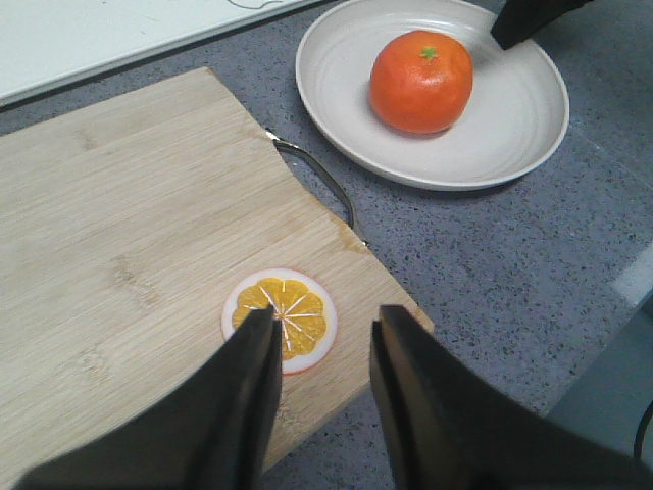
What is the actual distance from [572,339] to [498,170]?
121 millimetres

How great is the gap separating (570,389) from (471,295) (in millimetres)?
71

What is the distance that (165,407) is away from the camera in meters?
0.075

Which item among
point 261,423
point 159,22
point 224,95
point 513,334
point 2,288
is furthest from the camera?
point 159,22

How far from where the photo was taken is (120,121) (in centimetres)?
31.8

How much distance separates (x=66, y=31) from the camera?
0.375 metres

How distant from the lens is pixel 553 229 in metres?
0.337

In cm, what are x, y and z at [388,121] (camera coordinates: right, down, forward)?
(4.4, -7.2, 35.9)

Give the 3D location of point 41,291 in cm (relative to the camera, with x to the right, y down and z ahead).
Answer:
(-14.2, 3.4, 25.0)

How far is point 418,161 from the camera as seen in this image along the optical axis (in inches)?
13.97

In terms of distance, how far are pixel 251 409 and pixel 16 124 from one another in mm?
317

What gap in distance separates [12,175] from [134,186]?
0.217ft

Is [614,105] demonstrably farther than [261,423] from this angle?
Yes

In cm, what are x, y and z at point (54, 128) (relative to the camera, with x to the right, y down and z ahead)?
(-16.6, -5.7, 30.8)

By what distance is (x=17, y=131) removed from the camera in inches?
12.68

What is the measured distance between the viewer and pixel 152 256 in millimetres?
269

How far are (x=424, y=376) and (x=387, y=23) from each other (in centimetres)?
39.3

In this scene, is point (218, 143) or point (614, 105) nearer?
point (218, 143)

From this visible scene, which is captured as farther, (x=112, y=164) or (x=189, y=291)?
(x=112, y=164)

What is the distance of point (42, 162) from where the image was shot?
0.292 m

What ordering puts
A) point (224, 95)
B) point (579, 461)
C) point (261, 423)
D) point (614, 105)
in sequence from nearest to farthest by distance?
point (579, 461), point (261, 423), point (224, 95), point (614, 105)

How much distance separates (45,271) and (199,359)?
9.3 centimetres

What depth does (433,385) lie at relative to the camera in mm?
81
